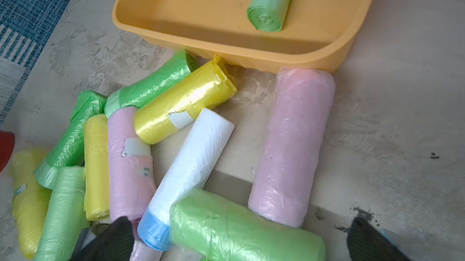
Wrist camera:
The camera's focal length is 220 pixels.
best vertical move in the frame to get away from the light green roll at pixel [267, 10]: down
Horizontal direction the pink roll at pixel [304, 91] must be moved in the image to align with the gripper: left.
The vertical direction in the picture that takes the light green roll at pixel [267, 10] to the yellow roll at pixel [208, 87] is down.
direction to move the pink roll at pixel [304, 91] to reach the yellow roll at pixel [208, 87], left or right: left
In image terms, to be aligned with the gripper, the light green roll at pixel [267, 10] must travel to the left.
